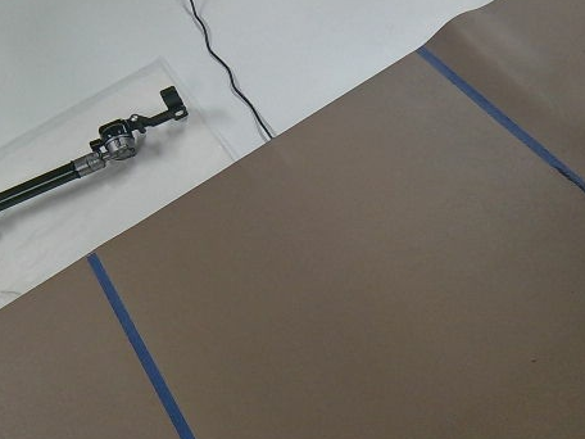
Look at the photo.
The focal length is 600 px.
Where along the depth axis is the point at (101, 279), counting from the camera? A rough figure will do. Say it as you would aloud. fifty-seven centimetres
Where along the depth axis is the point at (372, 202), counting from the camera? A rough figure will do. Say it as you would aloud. fifty-six centimetres
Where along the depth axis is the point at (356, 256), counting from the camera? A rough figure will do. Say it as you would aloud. fifty-four centimetres
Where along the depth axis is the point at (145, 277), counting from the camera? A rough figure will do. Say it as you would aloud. fifty-six centimetres
